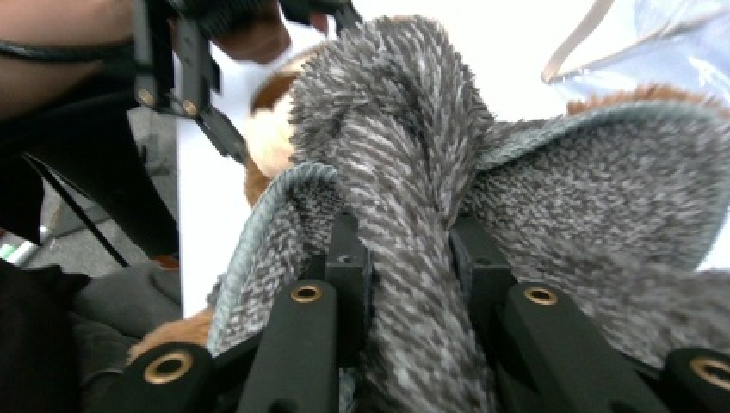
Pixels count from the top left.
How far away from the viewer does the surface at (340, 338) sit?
I'd say 77 mm.
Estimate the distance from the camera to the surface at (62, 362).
It's roughly 247 mm from the lens.
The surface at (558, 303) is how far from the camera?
About 66 mm from the camera.
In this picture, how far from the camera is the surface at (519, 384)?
The surface at (519, 384) sits about 64 mm away.
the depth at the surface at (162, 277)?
350 mm, roughly.
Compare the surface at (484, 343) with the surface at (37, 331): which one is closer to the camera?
The surface at (484, 343) is the nearer one.
